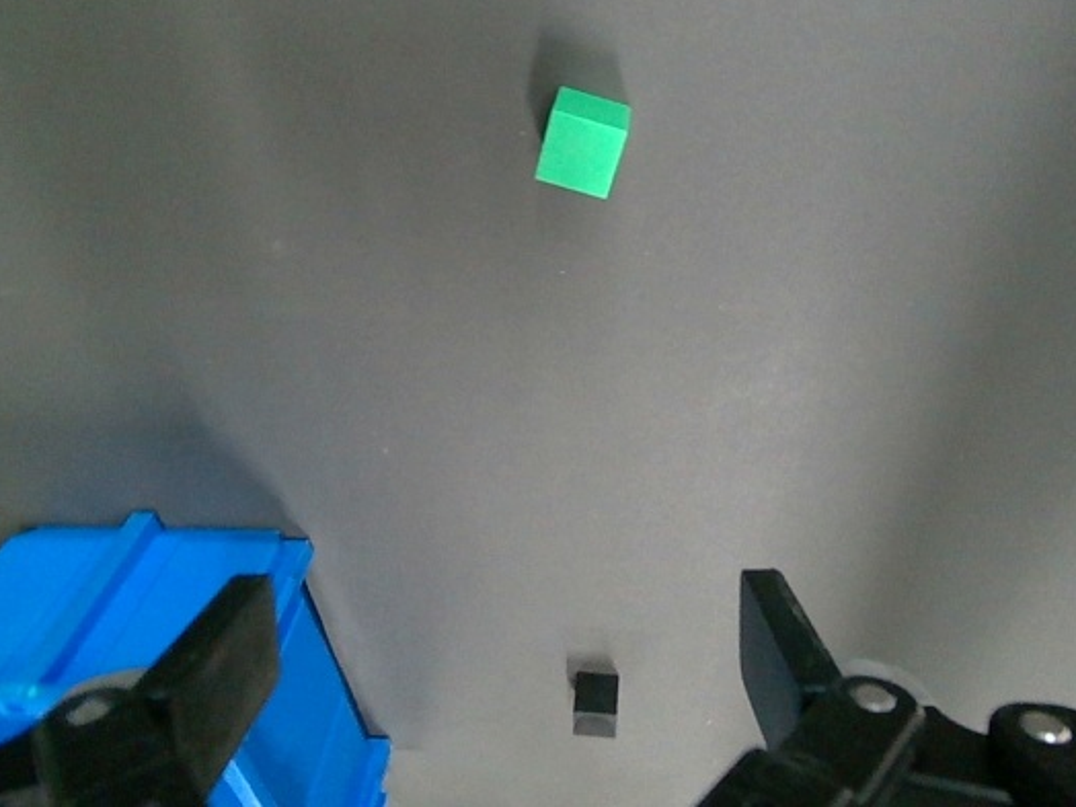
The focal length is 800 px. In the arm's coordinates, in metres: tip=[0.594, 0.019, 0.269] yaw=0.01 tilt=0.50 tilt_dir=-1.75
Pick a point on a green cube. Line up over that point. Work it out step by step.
Green cube: pixel (588, 128)
Going straight down, the gripper lands at: (588, 170)
Error right in the picture ~ 0.000 m
Error up in the picture ~ 0.020 m
Picture right, in the arm's axes = (cos(yaw), sin(yaw)) = (cos(0.01), sin(0.01)) = (1.000, 0.010)
Picture up, in the arm's axes = (-sin(yaw), cos(yaw)) = (-0.010, 1.000)
Move = error right * picture right + error up * picture up = 0.000 * (1.000, 0.010) + 0.020 * (-0.010, 1.000) = (0.000, 0.020) m
New position = tip + move = (0.594, 0.019) + (0.000, 0.020) = (0.594, 0.039) m
Distance to move = sqrt(0.000**2 + 0.020**2) = 0.02000 m
Lined up to begin with (within 0.02 m)? 0.02000 >= 0.02, so no
